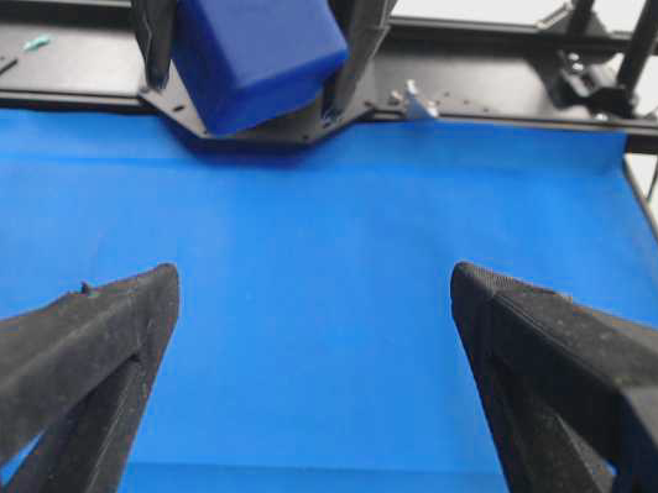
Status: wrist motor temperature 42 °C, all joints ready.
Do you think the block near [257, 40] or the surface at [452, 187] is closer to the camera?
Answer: the block near [257, 40]
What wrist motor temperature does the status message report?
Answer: 42 °C
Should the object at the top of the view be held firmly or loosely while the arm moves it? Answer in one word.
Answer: Firmly
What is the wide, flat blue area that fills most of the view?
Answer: It is a flat blue work surface, like a covered tabletop.
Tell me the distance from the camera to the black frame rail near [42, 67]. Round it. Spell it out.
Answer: seventy centimetres
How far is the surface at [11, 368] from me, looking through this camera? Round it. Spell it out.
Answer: ten centimetres
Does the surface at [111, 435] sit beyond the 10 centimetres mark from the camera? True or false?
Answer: true
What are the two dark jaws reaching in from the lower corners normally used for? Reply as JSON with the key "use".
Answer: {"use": "gripping and holding objects"}
